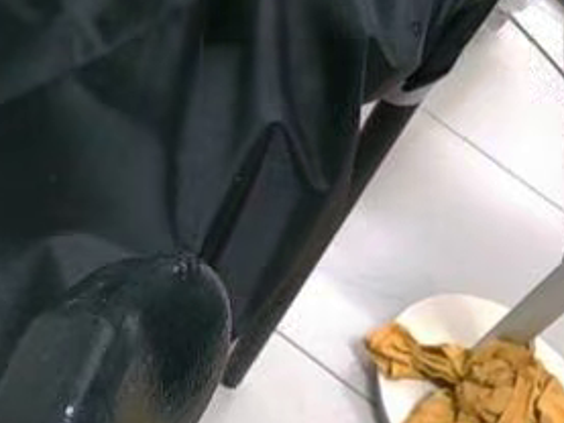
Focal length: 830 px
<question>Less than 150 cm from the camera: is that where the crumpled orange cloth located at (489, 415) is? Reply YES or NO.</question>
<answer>YES</answer>
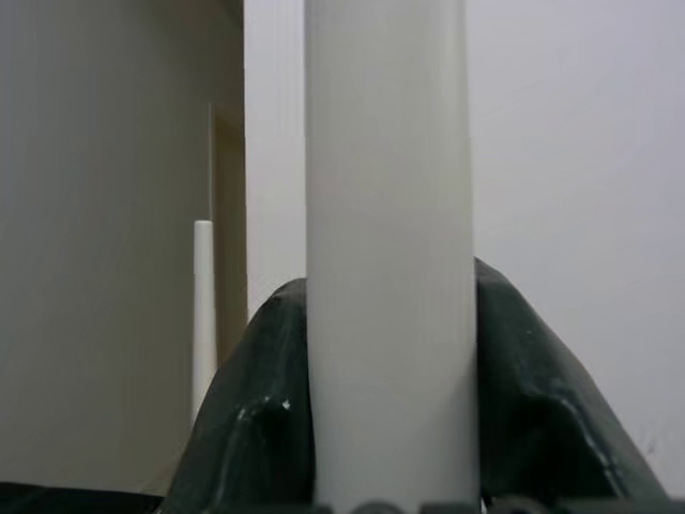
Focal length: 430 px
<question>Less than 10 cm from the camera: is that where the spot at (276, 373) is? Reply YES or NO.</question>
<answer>YES</answer>
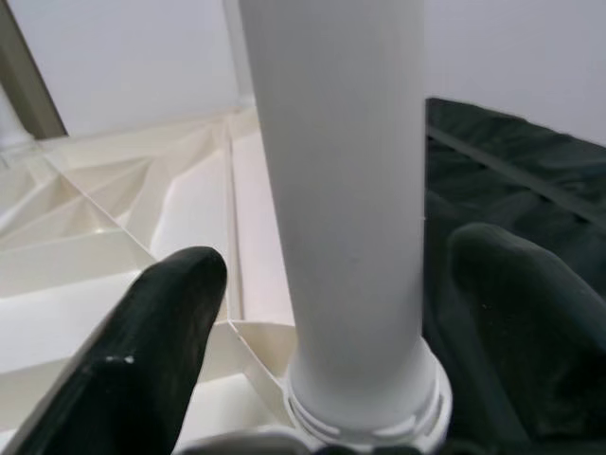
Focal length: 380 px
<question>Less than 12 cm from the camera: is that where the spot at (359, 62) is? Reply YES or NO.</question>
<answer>YES</answer>
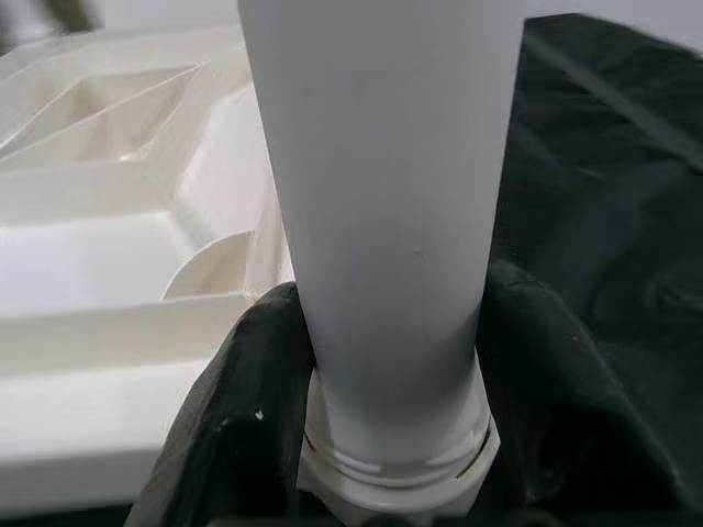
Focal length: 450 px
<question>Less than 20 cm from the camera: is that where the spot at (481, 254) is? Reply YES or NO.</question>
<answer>YES</answer>
